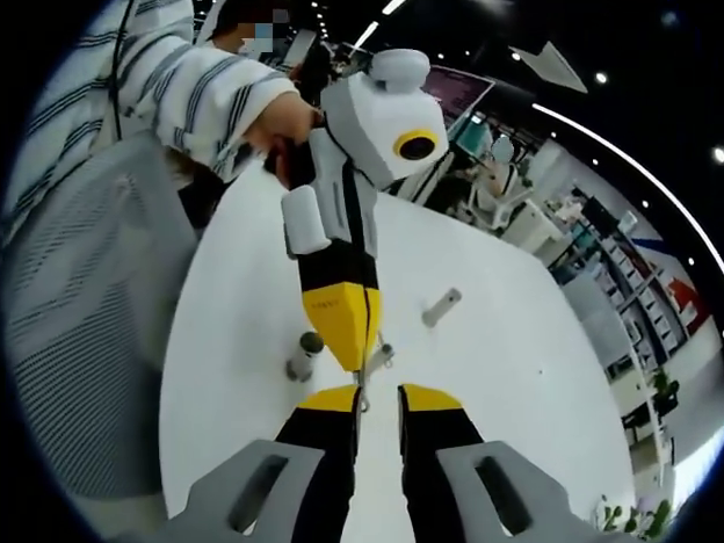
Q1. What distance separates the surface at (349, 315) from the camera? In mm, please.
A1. 112 mm

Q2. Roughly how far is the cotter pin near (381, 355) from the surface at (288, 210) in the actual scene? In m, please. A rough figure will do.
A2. 0.14 m

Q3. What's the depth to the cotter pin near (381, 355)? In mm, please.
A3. 201 mm

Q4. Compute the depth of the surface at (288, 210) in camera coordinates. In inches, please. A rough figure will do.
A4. 4 in

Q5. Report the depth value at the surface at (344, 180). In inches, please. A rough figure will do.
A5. 6 in

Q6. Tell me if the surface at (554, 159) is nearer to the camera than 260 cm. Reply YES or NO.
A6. NO

